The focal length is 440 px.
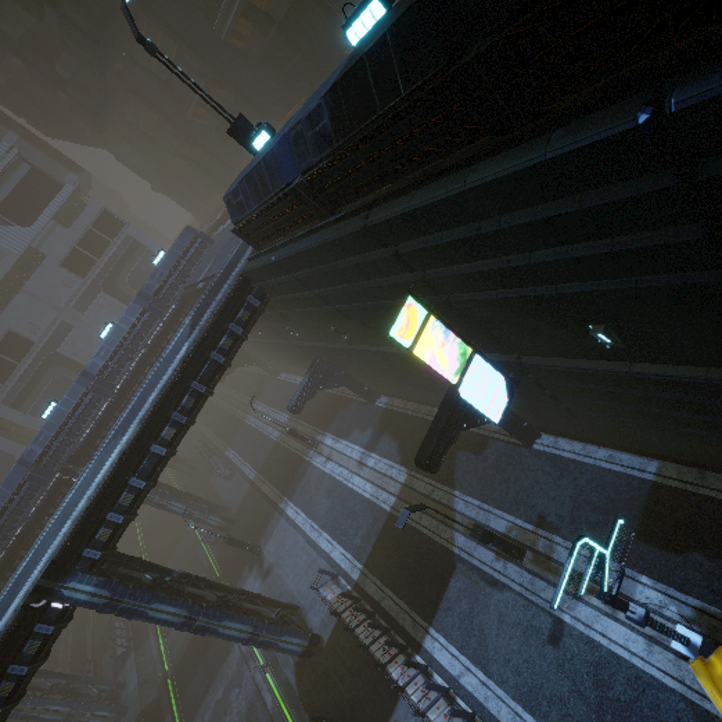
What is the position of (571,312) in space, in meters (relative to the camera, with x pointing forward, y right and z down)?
(8.58, 4.19, -0.96)

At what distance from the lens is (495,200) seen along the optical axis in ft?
22.4

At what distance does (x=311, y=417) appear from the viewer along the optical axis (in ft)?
110

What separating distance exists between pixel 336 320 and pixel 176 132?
34609 millimetres

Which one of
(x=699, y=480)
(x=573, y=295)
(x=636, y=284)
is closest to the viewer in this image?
(x=636, y=284)

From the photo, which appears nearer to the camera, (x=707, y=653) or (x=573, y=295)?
(x=573, y=295)

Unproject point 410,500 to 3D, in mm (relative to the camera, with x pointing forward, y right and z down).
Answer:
(21157, 2430, 6688)

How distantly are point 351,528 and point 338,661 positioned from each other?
5857 mm

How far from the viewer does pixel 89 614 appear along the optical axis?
48.1m

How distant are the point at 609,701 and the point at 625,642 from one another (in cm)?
155

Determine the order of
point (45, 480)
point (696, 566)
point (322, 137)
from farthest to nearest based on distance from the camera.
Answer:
point (45, 480), point (696, 566), point (322, 137)

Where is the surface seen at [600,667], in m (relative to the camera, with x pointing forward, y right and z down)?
(12.18, 6.75, 8.60)

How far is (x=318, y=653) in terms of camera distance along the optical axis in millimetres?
20632

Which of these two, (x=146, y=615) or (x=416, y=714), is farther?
(x=146, y=615)

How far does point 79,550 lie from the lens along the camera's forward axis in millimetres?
16427

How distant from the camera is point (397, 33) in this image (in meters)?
6.39

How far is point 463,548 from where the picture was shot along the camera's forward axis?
57.7ft

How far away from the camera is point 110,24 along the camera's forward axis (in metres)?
29.0

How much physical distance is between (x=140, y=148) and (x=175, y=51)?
852 inches

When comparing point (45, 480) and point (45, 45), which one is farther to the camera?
point (45, 45)

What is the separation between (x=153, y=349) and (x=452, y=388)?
74.2 feet

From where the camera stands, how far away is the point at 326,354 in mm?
24539

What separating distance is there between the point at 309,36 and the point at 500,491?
85.0ft
